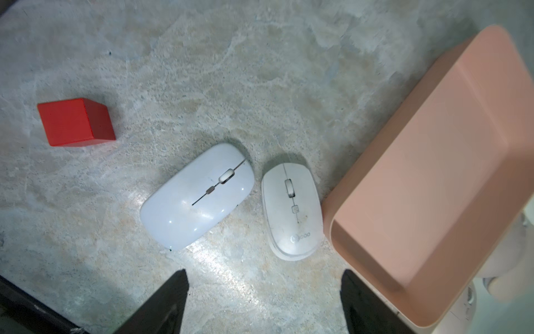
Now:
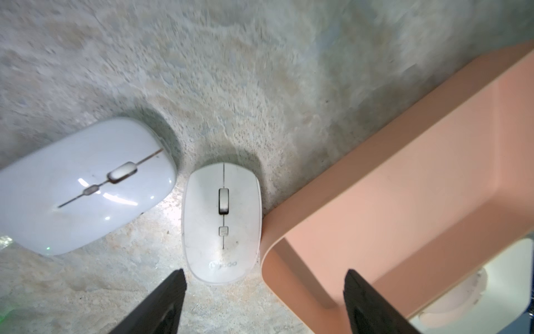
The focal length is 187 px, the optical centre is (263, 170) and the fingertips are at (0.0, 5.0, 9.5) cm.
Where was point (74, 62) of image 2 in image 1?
[192, 120]
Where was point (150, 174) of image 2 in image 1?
[241, 176]
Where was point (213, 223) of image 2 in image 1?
[286, 205]
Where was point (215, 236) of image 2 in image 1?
[290, 213]
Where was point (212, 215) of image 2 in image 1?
[284, 199]
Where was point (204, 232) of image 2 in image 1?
[282, 213]
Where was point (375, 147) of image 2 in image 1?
[387, 129]
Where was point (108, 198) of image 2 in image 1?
[220, 194]
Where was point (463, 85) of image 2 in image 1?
[435, 74]
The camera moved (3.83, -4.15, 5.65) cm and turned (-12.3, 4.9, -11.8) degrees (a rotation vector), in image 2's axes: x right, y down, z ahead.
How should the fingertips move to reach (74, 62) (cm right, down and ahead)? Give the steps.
Match in image 1: (192, 120)
Lens distortion: small
Without the rotation = (192, 120) rotated by (12.3, -4.9, 11.8) degrees = (183, 53)
Shift in x = 183 - 74 = 109 px
Pixels from centre = 183 - 263 = -80 px
Depth = (focal length × move right - pixels from centre × move ahead) / shift = (187 × 3.83 - (-80) × 5.65) / 109 = (716.21 - (-452)) / 109 = 1168.21 / 109 = 10.7 cm
Right of the camera ≈ -10.8 cm
Down from the camera ≈ -5.8 cm
Offset = (right, down, depth) - fingertips = (-10.8, -5.8, 10.7) - (0.0, 5.0, 9.5) = (-10.8, -10.8, 1.2) cm
If I closed now, would that point be between the fingertips? no
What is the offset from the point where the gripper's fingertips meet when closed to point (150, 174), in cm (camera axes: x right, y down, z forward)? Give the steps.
Match in image 1: (241, 176)
Lens distortion: small
Without the rotation = (241, 176) rotated by (12.3, -4.9, 11.8) degrees = (227, 129)
Shift in x = 227 - 150 = 77 px
Pixels from centre = 227 - 263 = -36 px
Depth = (focal length × move right - pixels from centre × move ahead) / shift = (187 × 3.83 - (-36) × 5.65) / 77 = (716.21 - (-203.4)) / 77 = 919.61 / 77 = 11.9 cm
Right of the camera = (x - centre x) × depth / focal length = (150 - 263) × 11.9 / 187 = -7.2 cm
Down from the camera = (y - centre y) × depth / focal length = (174 - 170) × 11.9 / 187 = 0.3 cm
Offset = (right, down, depth) - fingertips = (-7.2, 0.3, 11.9) - (0.0, 5.0, 9.5) = (-7.2, -4.7, 2.4) cm
If I closed now, would that point be between the fingertips? no
